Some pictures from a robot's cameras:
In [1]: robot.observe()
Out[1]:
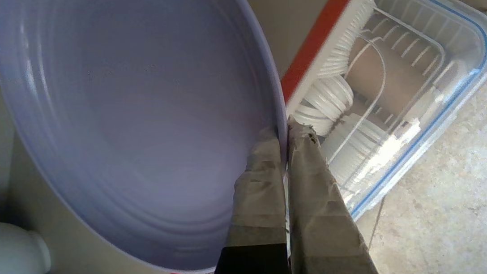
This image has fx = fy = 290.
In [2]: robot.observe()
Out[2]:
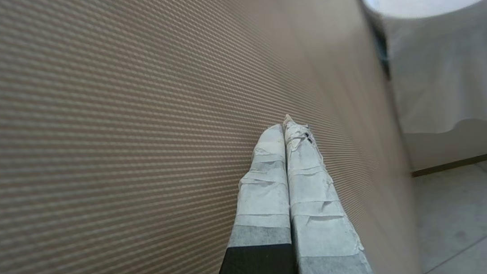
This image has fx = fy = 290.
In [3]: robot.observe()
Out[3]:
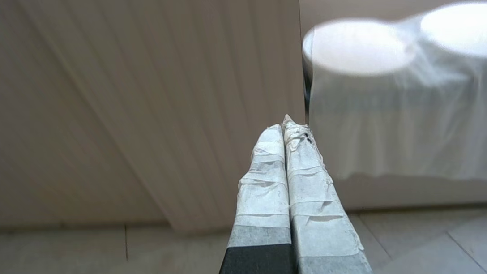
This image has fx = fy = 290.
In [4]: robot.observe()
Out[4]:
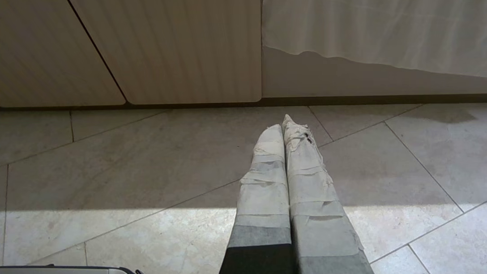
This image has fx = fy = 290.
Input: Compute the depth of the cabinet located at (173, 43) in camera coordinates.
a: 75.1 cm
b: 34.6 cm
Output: a
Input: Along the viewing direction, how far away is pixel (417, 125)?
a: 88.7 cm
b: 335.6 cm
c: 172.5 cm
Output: a
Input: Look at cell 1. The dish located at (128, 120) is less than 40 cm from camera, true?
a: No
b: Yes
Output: b
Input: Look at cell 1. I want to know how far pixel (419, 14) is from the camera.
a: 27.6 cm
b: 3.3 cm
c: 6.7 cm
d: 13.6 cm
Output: a
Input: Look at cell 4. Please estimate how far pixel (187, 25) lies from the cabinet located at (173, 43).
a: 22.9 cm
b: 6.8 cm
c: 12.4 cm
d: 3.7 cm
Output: b
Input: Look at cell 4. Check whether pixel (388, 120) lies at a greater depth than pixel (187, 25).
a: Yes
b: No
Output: a
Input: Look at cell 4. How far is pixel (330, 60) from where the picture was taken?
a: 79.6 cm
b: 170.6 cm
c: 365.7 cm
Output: a
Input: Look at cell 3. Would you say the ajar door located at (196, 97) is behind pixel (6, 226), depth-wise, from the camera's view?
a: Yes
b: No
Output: b
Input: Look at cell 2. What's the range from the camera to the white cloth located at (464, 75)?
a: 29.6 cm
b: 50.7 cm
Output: b
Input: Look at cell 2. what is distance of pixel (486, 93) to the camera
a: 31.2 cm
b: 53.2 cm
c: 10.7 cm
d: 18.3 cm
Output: b
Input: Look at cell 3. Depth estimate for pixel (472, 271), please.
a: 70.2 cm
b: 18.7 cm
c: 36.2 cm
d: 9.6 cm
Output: a
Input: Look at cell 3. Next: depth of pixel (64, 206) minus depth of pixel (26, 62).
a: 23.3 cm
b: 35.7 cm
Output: b
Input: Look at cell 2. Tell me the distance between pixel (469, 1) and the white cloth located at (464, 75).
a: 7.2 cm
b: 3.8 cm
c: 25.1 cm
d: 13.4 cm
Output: d
